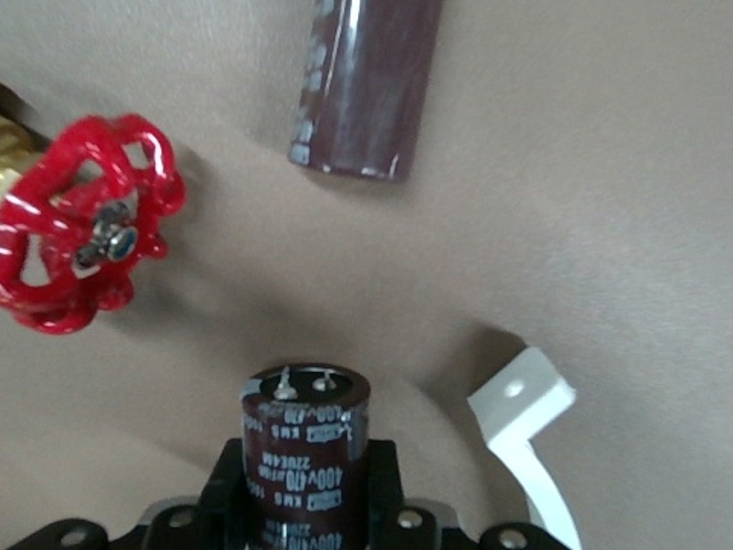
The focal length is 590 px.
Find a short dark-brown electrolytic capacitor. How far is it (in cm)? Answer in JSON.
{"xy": [307, 471], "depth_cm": 13.3}
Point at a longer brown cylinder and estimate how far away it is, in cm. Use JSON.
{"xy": [372, 37], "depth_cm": 12.5}
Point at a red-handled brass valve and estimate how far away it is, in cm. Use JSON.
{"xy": [83, 227], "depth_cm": 11.3}
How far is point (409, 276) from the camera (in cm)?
16.3
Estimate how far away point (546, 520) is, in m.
0.154
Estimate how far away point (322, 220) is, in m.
0.158
